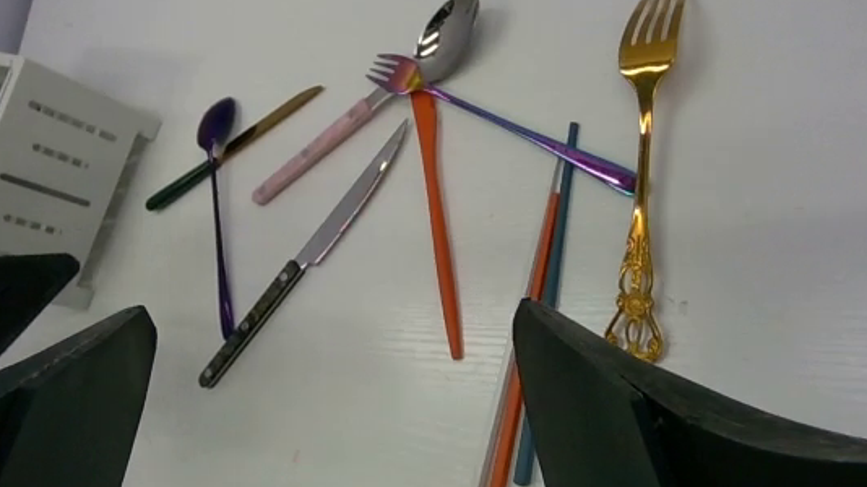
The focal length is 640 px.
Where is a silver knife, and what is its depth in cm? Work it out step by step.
Pixel: (340, 219)
Edge pixels: (202, 386), (403, 141)
Size in the image = sqrt((403 - 202)**2 + (386 - 141)**2) = 317 px
Actual size ~ 21.9 cm
Depth = focal length * actual size / size in the image = 640 * 21.9 / 317 = 44.2 cm
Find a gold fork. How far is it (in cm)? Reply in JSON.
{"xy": [647, 46], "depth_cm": 30.1}
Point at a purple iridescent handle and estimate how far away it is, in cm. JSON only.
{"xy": [599, 168], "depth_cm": 32.1}
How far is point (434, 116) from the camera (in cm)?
39.3
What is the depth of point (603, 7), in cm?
34.6
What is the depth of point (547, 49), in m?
0.361
